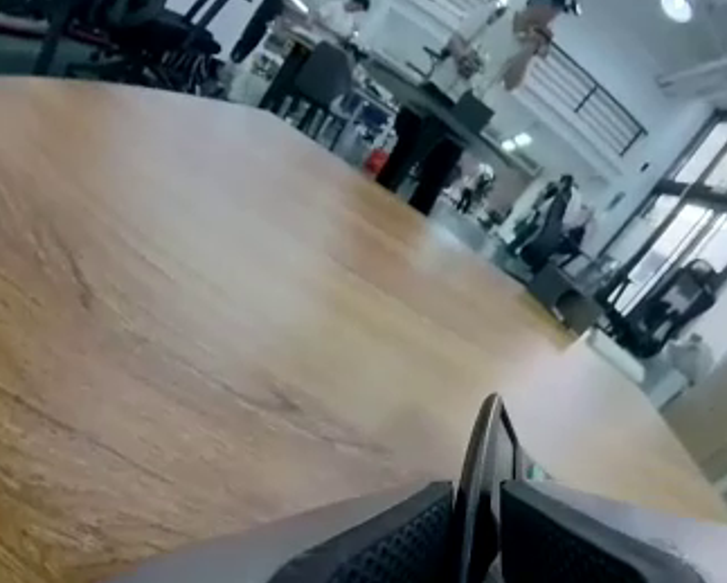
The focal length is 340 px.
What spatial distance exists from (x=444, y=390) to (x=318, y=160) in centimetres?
51.0

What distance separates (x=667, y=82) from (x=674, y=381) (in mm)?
5805

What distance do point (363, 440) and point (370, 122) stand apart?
18.077ft

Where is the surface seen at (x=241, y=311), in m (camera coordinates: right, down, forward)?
(-0.064, 0.010, 0.183)

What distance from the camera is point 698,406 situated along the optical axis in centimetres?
153.1

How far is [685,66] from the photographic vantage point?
3558mm

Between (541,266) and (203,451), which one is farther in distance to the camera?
(541,266)

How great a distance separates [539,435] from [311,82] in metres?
2.713

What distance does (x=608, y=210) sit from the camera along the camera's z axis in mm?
4549

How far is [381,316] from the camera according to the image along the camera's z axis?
10.24 inches

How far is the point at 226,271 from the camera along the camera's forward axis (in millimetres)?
206

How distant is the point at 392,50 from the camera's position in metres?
5.313

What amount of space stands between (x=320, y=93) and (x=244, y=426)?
8.661 ft

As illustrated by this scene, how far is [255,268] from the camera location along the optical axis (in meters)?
0.225

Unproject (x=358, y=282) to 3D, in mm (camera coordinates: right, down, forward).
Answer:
(-4, -8, 290)

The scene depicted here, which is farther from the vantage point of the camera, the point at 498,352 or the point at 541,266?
the point at 541,266

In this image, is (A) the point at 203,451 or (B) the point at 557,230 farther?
(B) the point at 557,230

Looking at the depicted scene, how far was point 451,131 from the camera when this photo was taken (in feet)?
4.172

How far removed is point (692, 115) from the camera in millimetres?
3558

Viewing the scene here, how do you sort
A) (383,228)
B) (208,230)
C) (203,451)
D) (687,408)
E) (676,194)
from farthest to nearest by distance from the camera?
(676,194) > (687,408) > (383,228) > (208,230) > (203,451)

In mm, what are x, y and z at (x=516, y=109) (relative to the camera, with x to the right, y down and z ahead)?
(2557, -3382, 5342)

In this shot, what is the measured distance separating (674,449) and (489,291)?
1.363 ft

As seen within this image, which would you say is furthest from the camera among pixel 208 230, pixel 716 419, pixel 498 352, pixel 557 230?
pixel 557 230
